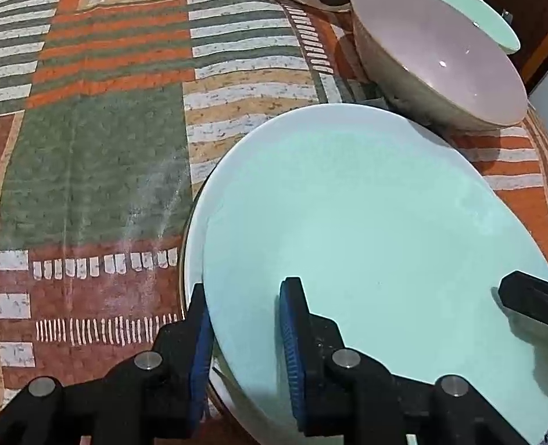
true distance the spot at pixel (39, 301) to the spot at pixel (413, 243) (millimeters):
184
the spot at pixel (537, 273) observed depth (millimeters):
160
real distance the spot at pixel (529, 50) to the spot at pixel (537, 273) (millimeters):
1988
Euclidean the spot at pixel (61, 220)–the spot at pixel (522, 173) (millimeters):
337
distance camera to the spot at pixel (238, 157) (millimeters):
155
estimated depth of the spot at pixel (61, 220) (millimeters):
157
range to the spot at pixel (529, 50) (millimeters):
1394
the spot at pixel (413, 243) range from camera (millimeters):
166
